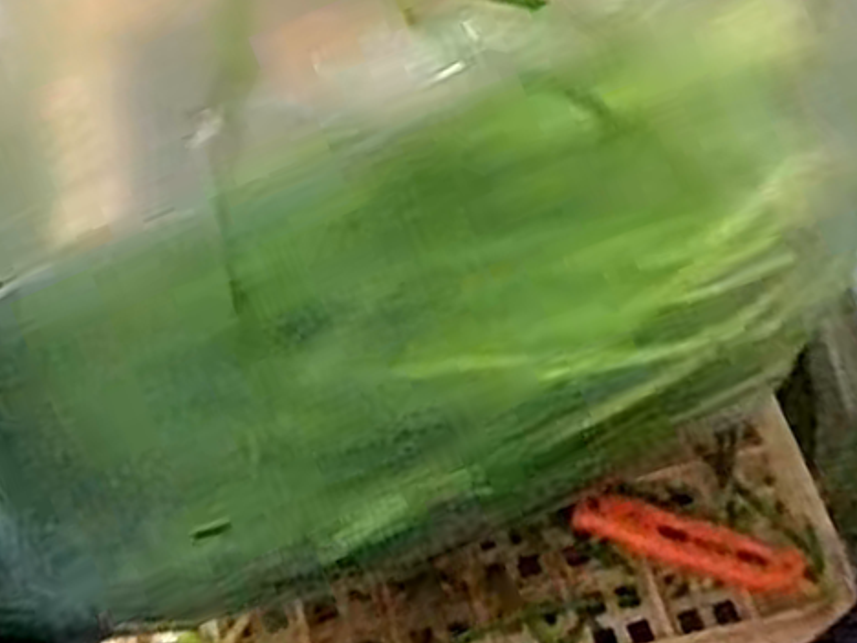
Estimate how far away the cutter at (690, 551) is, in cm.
67.7
